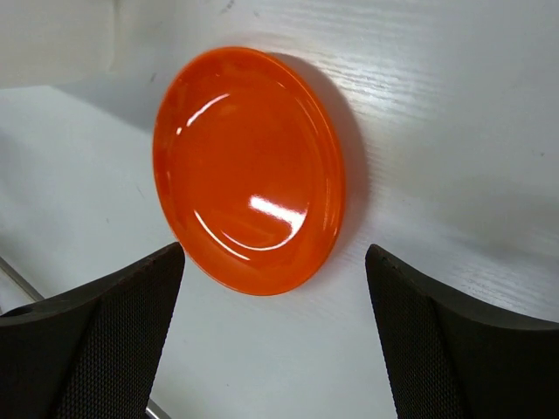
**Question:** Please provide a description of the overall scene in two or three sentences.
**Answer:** A glossy orange plate rests on a pale, smooth surface, with light reflecting off it. Two dark, textured gripper fingers extend into the view from the lower left and lower right. A blurred, whitish object is partly visible in the upper left corner.

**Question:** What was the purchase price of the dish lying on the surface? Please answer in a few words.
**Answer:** The photograph cannot show this.

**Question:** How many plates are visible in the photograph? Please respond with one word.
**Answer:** One

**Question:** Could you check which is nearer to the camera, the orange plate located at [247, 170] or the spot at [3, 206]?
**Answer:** The orange plate located at [247, 170]

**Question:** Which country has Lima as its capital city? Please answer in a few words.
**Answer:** The country is Peru.

